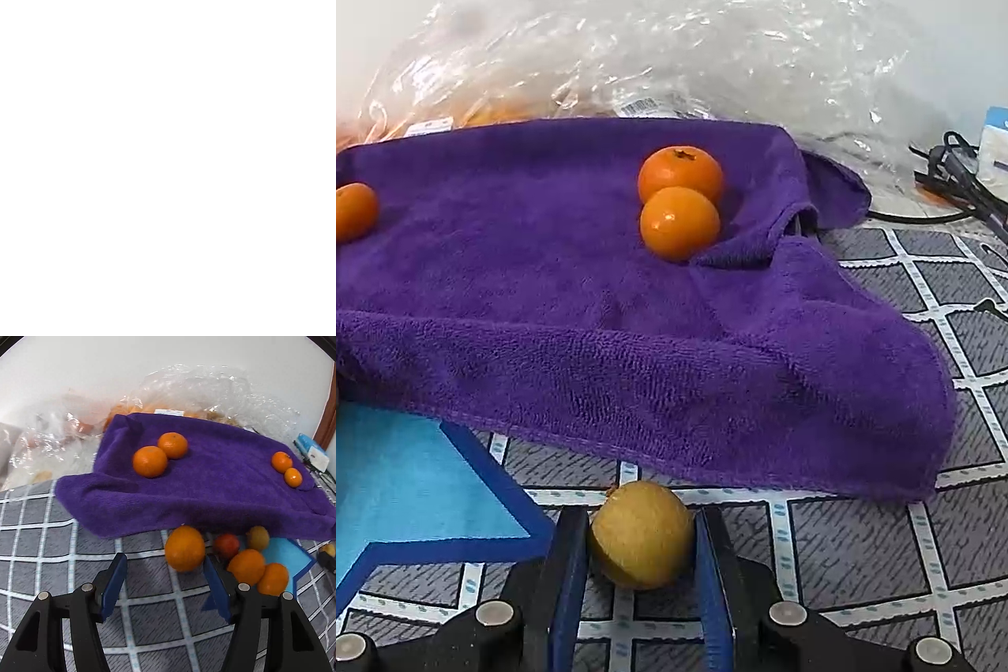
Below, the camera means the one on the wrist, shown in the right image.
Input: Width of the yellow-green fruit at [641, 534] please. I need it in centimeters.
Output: 2.5 cm
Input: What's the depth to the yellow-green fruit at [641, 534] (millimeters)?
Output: 107 mm
